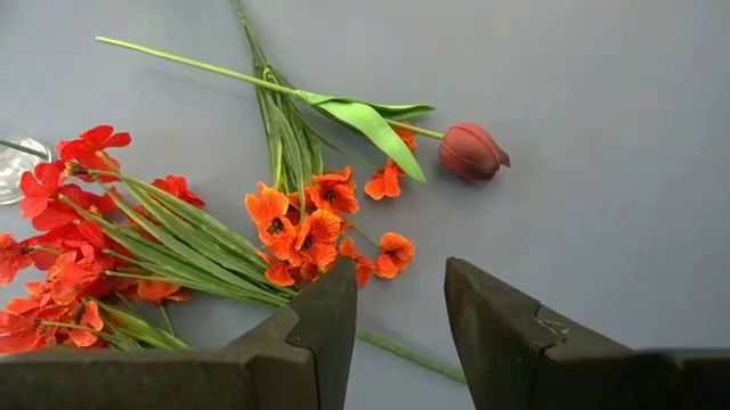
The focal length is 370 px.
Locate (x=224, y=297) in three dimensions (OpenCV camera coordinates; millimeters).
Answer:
(-96, 59, 245)

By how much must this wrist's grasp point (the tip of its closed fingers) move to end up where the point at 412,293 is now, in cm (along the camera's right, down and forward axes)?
(1.9, 3.7, 13.3)

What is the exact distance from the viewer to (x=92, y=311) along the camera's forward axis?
216mm

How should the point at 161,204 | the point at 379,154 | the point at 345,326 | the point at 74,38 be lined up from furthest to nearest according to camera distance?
the point at 74,38 > the point at 379,154 > the point at 161,204 > the point at 345,326

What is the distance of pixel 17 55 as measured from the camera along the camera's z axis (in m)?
0.322

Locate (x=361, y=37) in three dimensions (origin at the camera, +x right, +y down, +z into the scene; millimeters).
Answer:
(-6, -146, 313)

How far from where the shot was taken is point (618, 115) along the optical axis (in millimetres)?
278

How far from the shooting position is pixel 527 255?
24.7 cm

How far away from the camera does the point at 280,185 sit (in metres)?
0.244

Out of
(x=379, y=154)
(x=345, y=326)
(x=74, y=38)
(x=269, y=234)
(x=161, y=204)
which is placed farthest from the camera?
(x=74, y=38)

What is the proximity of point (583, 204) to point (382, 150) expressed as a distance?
14.6 cm

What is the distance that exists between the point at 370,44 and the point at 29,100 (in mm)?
289

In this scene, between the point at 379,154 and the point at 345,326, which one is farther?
the point at 379,154

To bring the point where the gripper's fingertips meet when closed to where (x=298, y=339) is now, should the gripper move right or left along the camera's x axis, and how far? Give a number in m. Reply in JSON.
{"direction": "left", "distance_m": 0.022}

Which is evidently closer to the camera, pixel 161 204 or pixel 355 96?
pixel 161 204

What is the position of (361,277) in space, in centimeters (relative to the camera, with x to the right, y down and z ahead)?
(-0.5, 4.5, 24.2)

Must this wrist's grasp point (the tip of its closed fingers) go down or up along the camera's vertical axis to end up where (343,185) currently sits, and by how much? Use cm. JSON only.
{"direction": "up", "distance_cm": 3.3}

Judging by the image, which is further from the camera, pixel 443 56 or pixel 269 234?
pixel 443 56

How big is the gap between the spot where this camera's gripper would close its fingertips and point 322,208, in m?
0.100

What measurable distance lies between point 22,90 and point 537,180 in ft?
1.390

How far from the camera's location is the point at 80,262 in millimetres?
214

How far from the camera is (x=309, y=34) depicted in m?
0.316

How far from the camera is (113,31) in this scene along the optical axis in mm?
327

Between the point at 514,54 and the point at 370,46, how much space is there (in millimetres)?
119

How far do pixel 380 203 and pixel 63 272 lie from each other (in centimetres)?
19.6

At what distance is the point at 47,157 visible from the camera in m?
0.284

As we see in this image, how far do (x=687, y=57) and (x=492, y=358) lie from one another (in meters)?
0.351
